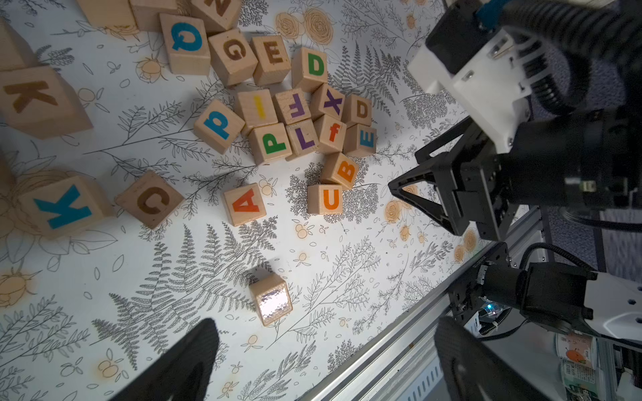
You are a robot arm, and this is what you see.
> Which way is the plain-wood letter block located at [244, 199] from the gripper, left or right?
Left.
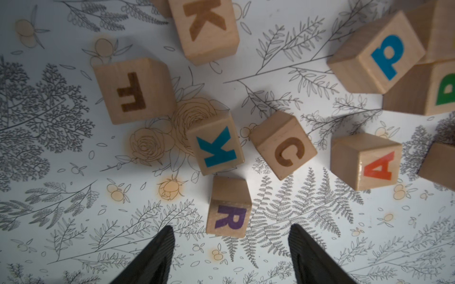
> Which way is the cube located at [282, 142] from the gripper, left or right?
Right.
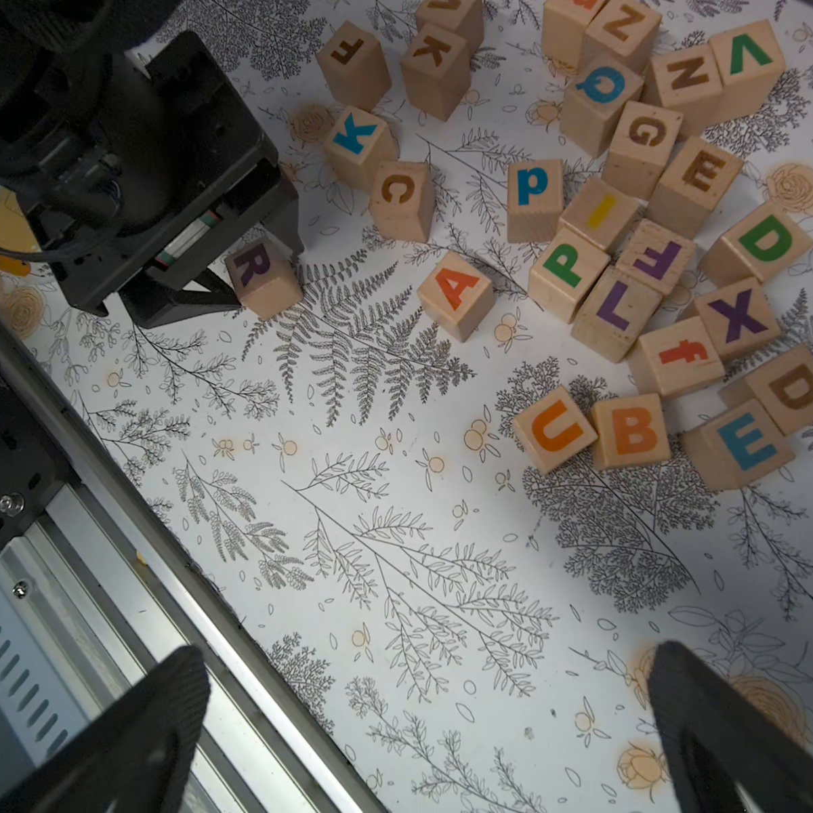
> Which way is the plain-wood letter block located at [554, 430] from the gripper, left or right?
Right.
